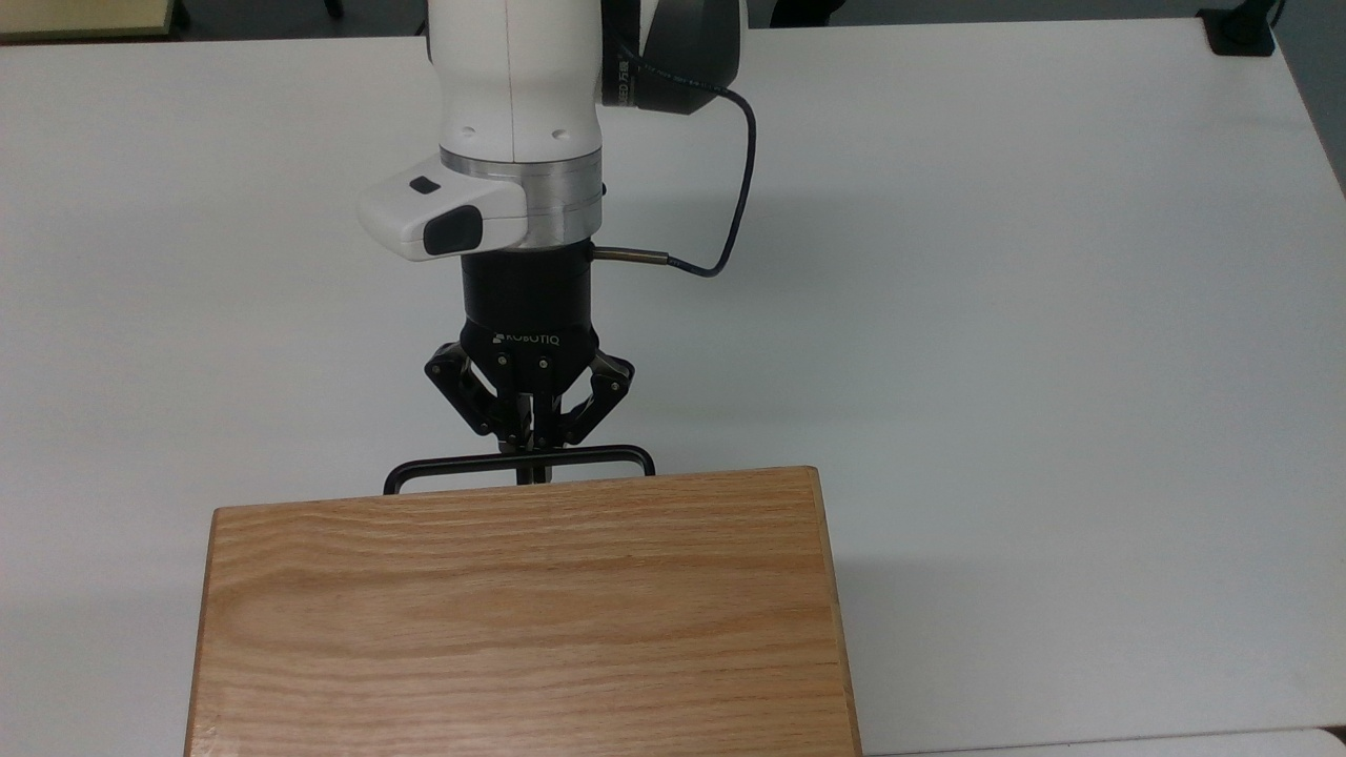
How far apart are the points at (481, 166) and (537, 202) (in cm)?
3.4
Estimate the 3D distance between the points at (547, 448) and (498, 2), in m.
0.270
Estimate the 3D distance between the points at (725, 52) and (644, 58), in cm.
4.8
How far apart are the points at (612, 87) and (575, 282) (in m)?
0.121
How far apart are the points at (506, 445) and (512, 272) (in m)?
0.133
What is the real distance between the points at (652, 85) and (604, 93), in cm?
3.1
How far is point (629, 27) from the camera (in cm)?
52.6
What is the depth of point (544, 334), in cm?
53.3
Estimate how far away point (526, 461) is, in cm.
61.6
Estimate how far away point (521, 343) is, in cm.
56.2
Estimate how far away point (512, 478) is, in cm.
61.6
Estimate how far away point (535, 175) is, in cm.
48.1
